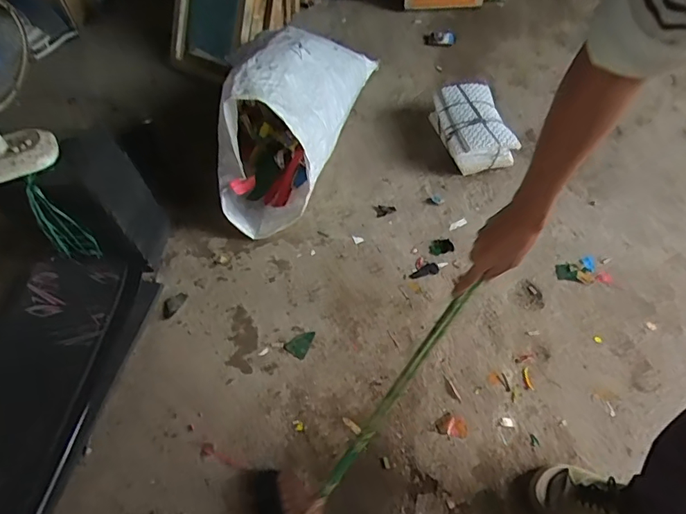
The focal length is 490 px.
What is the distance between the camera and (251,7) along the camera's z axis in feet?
6.074

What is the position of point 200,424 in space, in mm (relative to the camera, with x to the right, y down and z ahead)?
(-296, 348, 1011)

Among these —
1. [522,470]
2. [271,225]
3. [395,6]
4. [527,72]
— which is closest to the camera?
[522,470]

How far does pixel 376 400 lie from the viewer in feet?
3.385

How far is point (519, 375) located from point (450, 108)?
32.08 inches

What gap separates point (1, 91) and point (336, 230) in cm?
78.3

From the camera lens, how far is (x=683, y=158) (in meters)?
1.367

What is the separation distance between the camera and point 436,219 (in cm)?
131.6

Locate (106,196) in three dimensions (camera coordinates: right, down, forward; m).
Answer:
(-0.558, -0.143, 1.145)

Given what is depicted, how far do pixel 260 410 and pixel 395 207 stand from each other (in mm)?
658

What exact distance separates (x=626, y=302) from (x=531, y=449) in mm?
445

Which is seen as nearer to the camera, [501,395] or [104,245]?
[501,395]

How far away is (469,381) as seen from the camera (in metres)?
1.034

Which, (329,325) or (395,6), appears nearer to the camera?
(329,325)

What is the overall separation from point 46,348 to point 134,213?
0.365 meters

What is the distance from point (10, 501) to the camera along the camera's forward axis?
0.973 m

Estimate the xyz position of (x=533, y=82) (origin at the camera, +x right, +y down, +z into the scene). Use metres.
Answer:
(0.729, -0.666, 1.856)

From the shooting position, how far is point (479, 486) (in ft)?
2.967

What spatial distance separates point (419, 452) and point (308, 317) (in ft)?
1.287

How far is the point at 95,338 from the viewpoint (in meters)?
1.095

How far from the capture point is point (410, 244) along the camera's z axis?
126.9 cm

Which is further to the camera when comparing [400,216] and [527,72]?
[527,72]

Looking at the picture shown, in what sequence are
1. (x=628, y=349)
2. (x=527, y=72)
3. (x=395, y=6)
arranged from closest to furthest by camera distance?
(x=628, y=349), (x=527, y=72), (x=395, y=6)
